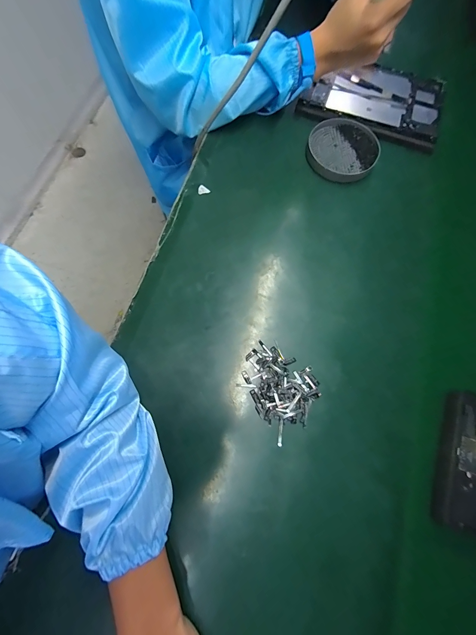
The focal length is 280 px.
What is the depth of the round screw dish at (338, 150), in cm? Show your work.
Opposite edges: (305, 150), (380, 150)
True size ~ 12.5 cm
Apparent size = 380 - 305 = 75 px
Depth = focal length * true size / apparent size = 280 * 12.5 / 75 = 46.7 cm
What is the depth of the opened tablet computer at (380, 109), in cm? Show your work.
Opposite edges: (300, 95), (437, 137)
True size ~ 25.4 cm
Apparent size = sqrt((437 - 300)**2 + (137 - 95)**2) = 143 px
Depth = focal length * true size / apparent size = 280 * 25.4 / 143 = 49.7 cm
